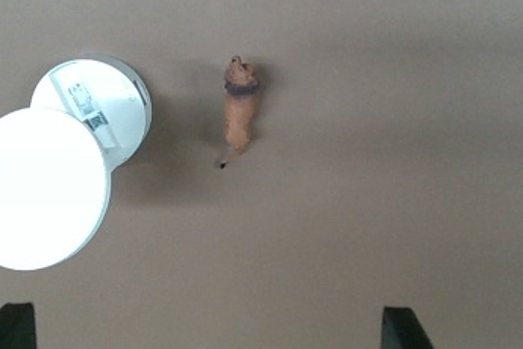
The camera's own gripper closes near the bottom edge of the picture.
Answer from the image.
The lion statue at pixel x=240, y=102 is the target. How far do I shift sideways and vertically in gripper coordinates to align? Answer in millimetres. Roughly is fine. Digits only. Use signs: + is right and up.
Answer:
(3, 43)
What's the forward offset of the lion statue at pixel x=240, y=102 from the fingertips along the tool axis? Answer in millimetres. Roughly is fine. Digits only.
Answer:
398
